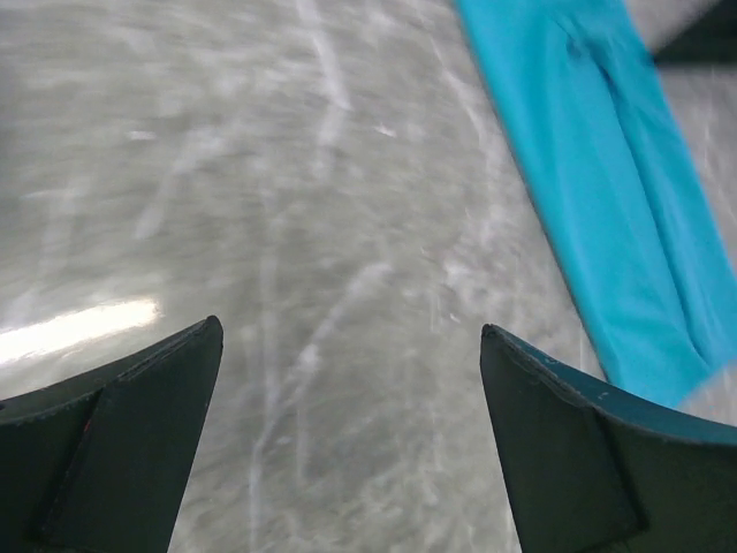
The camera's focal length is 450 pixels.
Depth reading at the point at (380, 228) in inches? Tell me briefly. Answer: 13.4 in, roughly.
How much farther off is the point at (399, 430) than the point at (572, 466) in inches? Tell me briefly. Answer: Estimated 9.5 in.
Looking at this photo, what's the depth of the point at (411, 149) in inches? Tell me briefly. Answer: Its depth is about 14.3 in.
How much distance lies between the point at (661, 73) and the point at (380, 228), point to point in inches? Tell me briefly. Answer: Close to 16.8 in.
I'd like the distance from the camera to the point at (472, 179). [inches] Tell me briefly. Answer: It's roughly 15.1 in from the lens.
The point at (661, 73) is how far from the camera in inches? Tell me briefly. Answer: The depth is 20.3 in.
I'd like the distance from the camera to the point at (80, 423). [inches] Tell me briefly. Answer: Estimated at 3.0 in.
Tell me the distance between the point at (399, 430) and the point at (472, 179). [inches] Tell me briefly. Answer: About 8.4 in.
